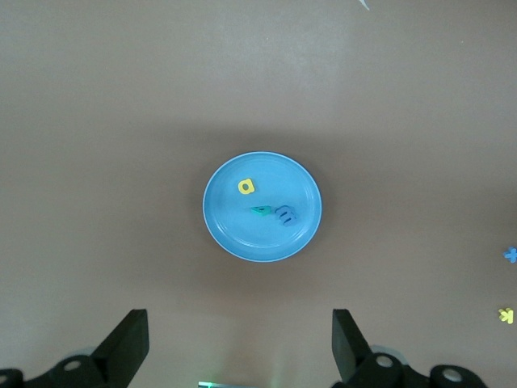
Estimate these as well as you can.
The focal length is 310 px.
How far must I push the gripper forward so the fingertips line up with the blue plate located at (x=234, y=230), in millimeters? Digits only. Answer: 388
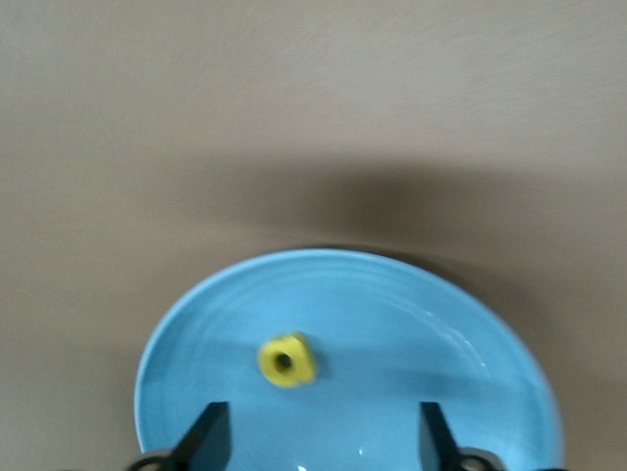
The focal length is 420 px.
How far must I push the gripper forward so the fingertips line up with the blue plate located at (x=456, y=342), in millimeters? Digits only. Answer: 25
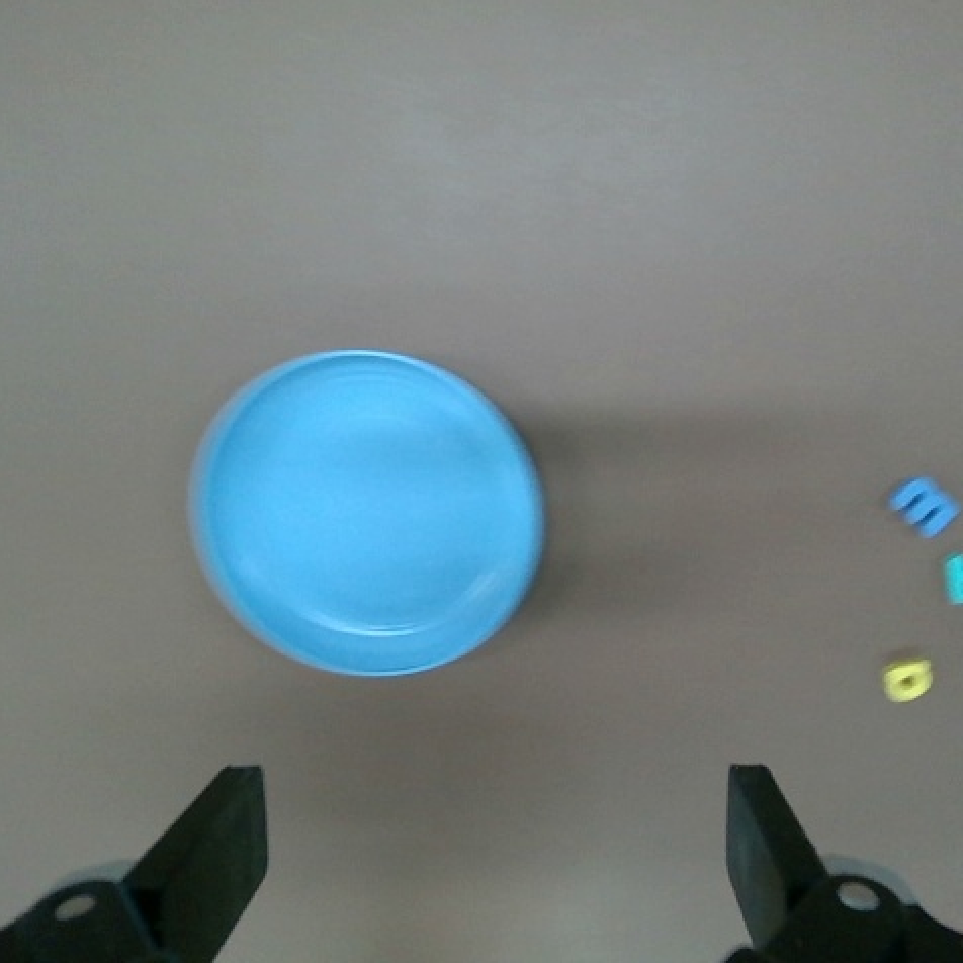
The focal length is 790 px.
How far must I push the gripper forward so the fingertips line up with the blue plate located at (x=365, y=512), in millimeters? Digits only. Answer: 310
